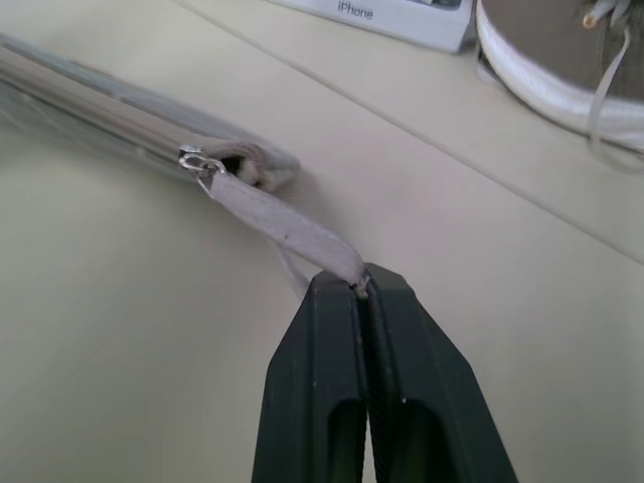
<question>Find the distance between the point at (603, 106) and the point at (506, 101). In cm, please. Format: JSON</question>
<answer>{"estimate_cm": 6.1}</answer>
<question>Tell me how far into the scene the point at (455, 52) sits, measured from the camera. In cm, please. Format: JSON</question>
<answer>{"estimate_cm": 31.6}</answer>
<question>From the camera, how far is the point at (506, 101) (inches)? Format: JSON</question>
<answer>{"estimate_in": 11.6}</answer>
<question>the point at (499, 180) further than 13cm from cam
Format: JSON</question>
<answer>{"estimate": true}</answer>
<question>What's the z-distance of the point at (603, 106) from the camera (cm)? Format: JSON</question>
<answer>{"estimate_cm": 26.7}</answer>
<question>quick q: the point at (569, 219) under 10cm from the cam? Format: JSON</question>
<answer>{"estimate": false}</answer>
